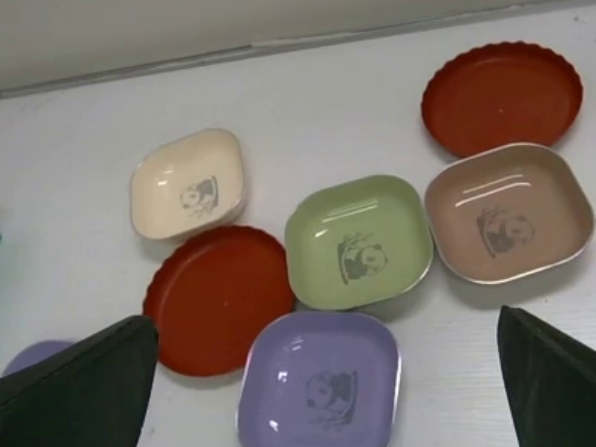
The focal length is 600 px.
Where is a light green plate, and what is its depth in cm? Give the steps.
Location: (355, 236)
Edge pixels: (288, 262), (426, 224)
Size in the image = sqrt((426 - 288)**2 + (262 - 224)**2) = 143 px
Actual size ~ 14.5 cm
Distance from the camera = focal length * actual size / size in the image = 600 * 14.5 / 143 = 60.8 cm
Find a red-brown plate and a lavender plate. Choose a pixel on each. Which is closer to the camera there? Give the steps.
Red-brown plate: pixel (506, 92), depth ~ 67.3 cm
Lavender plate: pixel (319, 394), depth ~ 54.9 cm
Compare the depths: 54.9 < 67.3
Closer to the camera: lavender plate
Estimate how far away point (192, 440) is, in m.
0.56
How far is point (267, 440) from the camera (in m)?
0.53
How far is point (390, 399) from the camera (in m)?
0.52
